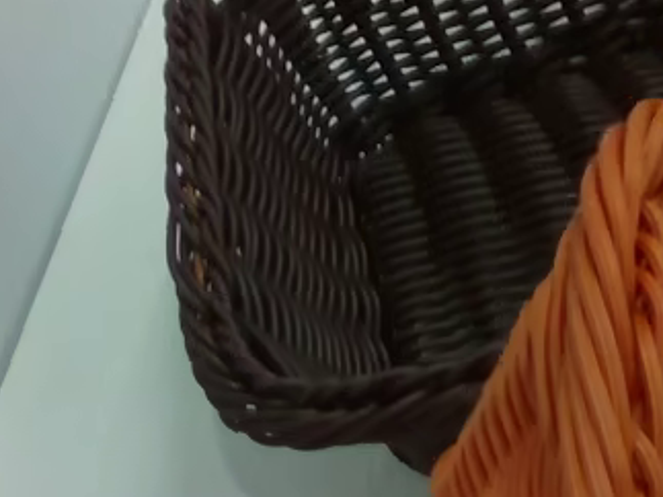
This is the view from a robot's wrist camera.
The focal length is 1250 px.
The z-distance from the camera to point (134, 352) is 474mm.
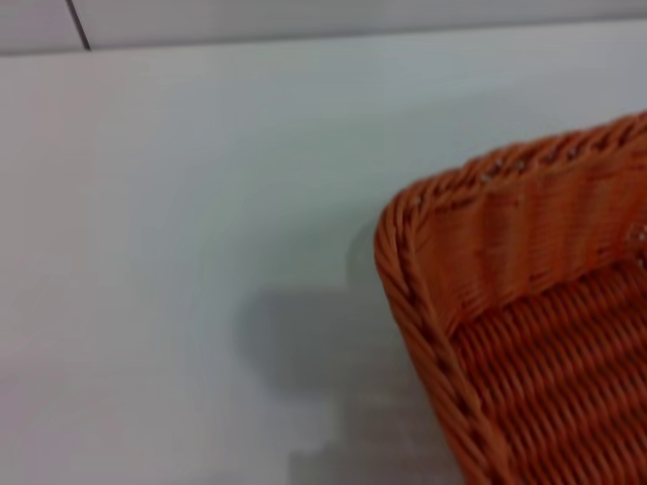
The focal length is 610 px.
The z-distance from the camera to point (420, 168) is 371mm.
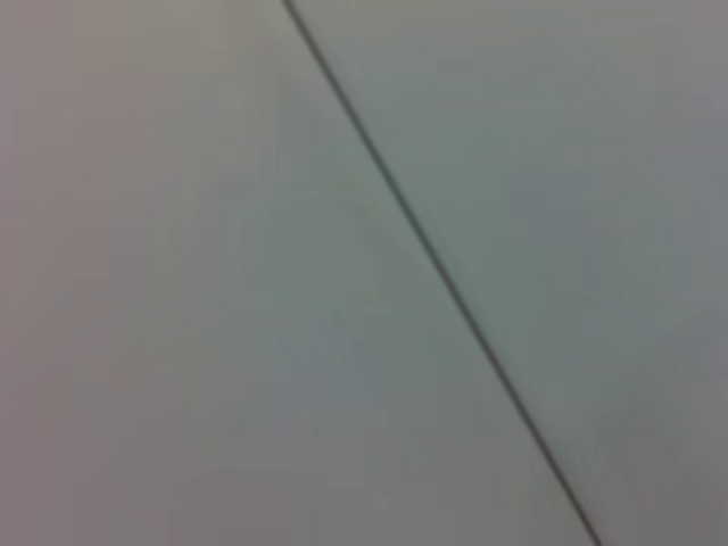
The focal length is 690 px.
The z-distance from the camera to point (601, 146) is 402mm.
